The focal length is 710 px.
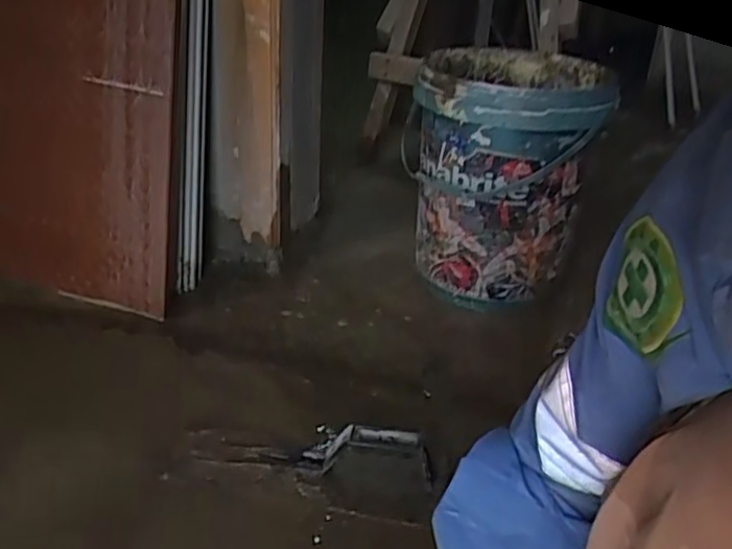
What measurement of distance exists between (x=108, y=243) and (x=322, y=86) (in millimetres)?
502

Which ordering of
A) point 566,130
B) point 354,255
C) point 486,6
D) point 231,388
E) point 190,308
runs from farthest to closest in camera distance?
point 486,6 > point 354,255 > point 190,308 > point 566,130 > point 231,388

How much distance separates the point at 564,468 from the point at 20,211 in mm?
1013

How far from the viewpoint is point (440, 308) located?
1144 mm

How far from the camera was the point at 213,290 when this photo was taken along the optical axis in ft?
3.768

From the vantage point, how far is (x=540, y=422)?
414mm

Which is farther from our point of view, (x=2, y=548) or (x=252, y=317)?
(x=252, y=317)

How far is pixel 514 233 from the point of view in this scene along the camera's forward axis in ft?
3.501

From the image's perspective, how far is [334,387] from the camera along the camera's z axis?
2.959 feet

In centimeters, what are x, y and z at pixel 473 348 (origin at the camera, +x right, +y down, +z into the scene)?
(16.3, 11.2, 107.7)

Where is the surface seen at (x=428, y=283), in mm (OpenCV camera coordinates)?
(104, 15, 1181)

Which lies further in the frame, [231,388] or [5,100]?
[5,100]

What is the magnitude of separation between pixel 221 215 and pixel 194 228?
0.058 metres

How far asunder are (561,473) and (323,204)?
37.90 inches

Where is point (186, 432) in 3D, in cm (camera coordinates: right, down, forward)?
(-20.0, 17.6, 79.1)

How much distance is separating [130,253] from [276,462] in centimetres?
44.3

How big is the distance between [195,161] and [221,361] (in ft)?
1.156

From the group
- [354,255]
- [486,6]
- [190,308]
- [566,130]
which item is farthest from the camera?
[486,6]

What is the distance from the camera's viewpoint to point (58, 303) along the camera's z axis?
1.096 metres

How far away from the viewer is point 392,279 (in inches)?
51.25

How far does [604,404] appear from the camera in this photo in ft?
1.189

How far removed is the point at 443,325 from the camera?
110.7 cm

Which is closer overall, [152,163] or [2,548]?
[2,548]
